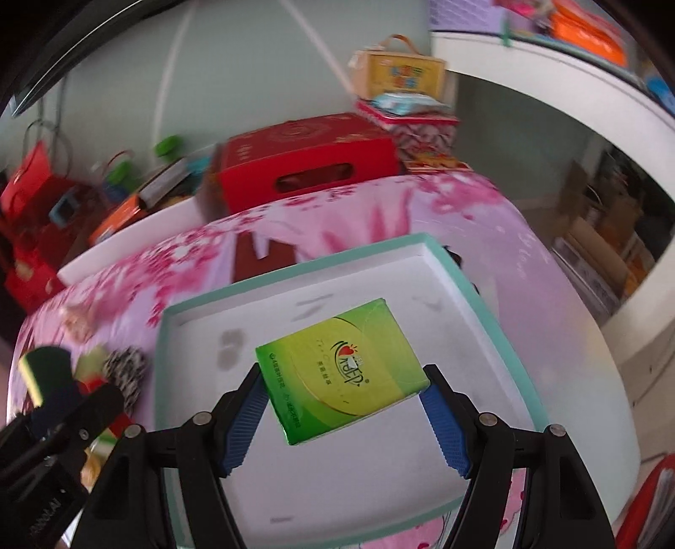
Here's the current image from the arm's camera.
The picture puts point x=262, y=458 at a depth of 0.168 m.
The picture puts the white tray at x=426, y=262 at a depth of 0.268 m.
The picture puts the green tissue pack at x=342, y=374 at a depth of 0.102 m.
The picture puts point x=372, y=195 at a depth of 0.355 m.
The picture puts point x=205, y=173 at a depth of 0.418 m.
